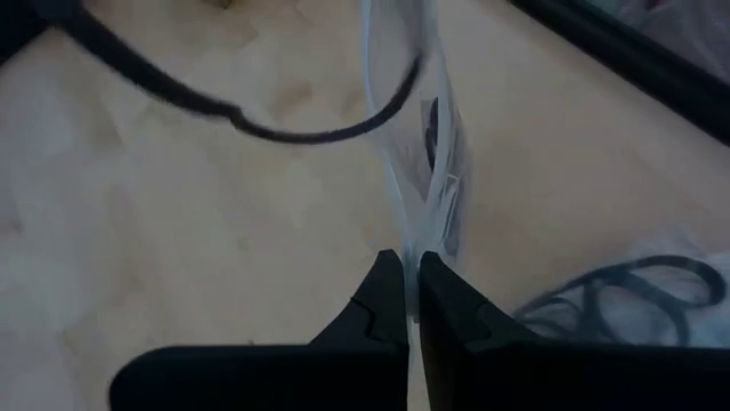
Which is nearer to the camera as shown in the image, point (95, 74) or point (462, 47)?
point (462, 47)

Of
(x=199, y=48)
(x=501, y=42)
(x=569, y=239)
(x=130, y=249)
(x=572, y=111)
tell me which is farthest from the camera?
(x=199, y=48)

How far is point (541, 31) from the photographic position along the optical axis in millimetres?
289

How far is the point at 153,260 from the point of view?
0.312 m

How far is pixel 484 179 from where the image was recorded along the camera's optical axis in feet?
0.864

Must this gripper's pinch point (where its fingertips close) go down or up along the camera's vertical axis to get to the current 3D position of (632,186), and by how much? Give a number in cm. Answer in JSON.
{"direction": "up", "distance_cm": 3.1}

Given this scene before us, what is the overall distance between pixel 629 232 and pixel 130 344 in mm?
370

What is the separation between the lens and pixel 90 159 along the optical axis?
0.368 m

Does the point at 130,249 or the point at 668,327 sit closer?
the point at 668,327

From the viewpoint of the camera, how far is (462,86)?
291 millimetres

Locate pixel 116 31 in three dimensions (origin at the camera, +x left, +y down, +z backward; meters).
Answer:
(0.288, -0.202, -0.422)

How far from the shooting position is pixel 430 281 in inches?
3.22

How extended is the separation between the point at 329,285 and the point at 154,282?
15.4cm

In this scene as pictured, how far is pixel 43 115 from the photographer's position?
406 mm

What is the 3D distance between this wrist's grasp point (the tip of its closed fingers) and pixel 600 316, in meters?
0.146

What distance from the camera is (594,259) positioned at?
0.230 metres

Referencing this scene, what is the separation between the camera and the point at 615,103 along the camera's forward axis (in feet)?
0.845

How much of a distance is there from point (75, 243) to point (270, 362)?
1.316 ft

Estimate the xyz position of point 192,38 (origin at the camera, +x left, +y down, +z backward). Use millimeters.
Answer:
(184, -177, -387)

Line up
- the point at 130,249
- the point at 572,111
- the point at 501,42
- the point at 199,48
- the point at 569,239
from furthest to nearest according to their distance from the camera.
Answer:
1. the point at 199,48
2. the point at 130,249
3. the point at 501,42
4. the point at 572,111
5. the point at 569,239

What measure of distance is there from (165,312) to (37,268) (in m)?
0.156

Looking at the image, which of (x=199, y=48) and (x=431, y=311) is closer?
(x=431, y=311)

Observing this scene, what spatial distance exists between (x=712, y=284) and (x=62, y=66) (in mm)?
616

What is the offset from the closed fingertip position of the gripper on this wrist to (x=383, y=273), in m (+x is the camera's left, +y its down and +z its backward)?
(0.007, -0.003, 0.022)

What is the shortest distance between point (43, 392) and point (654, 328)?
0.433 m

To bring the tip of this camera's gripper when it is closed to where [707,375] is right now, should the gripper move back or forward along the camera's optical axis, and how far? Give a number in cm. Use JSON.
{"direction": "back", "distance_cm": 7.5}

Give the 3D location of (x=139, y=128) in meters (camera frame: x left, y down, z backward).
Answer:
(0.225, -0.077, -0.364)
